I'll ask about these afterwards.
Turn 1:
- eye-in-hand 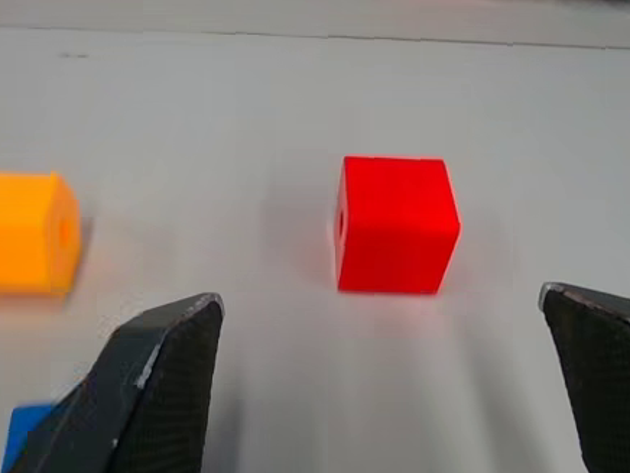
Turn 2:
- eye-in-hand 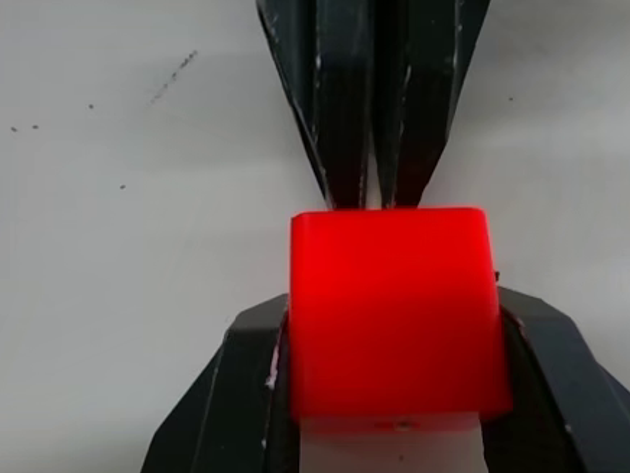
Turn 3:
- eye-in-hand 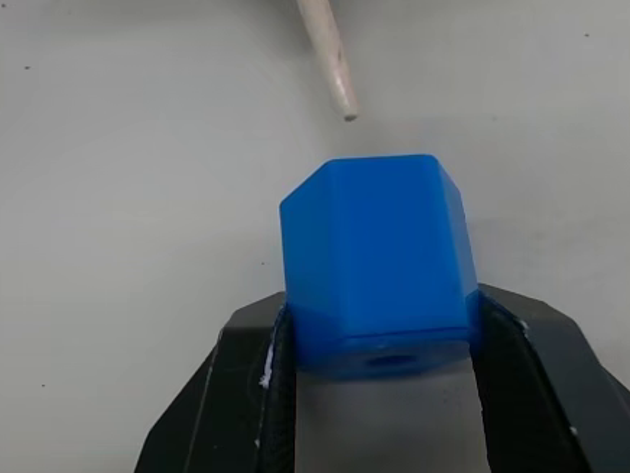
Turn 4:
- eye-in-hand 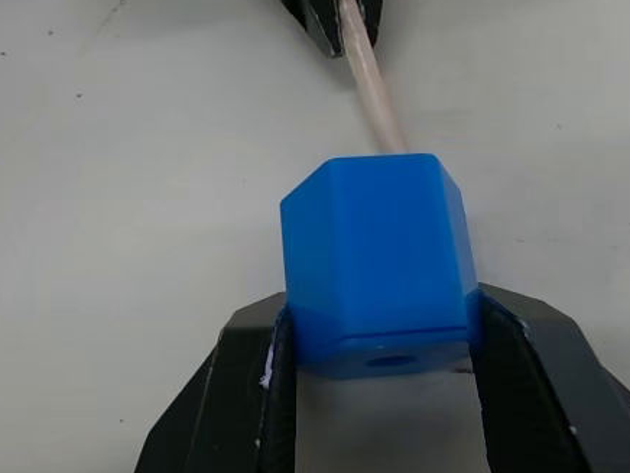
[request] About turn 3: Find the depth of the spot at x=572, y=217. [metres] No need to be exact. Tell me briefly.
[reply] I'd say 0.11 m.
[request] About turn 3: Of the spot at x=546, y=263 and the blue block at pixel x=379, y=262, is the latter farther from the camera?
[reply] Nope.
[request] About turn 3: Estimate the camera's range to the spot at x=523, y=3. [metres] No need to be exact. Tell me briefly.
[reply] Maybe 0.13 m.
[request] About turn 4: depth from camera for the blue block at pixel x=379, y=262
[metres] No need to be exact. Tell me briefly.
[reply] Its depth is about 0.08 m.
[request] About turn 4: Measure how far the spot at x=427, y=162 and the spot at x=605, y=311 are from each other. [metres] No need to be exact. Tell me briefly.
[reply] About 0.05 m, straight-line.
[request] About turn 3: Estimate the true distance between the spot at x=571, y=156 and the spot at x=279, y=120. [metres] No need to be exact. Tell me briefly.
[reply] Just about 0.06 m.
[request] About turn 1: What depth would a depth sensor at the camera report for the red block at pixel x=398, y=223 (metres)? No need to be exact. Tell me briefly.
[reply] Roughly 0.15 m.
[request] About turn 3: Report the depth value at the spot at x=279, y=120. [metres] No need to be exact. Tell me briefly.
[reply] Its depth is about 0.12 m.
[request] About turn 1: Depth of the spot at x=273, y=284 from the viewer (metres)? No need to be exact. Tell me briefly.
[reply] The camera is 0.17 m from the spot at x=273, y=284.
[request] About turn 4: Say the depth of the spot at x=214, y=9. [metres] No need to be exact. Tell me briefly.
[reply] Close to 0.14 m.
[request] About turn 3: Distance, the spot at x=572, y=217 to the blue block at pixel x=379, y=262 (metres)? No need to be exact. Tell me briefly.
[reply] 0.05 m or so.
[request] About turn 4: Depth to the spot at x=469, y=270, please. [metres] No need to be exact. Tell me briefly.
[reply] It's roughly 0.09 m from the lens.
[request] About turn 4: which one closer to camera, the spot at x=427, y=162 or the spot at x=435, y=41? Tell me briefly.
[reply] The nearer one is the spot at x=427, y=162.
